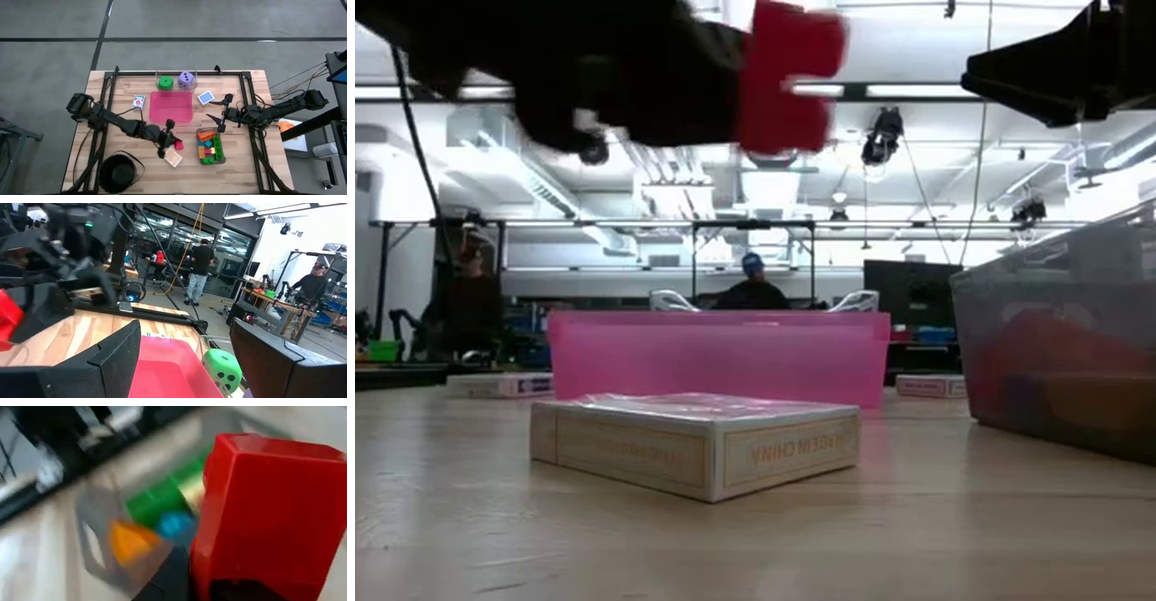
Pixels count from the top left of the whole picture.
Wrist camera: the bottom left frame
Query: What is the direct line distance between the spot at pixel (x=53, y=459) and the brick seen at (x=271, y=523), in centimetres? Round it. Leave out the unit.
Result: 55
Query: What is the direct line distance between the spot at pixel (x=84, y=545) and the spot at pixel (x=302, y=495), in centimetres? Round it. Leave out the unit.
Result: 35
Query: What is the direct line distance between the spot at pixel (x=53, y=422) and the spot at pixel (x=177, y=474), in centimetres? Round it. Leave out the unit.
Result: 25
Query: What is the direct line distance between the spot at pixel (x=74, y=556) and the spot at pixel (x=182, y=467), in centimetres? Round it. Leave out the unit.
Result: 18
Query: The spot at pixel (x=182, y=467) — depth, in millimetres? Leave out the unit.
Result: 325
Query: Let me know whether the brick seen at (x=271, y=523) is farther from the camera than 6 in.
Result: No
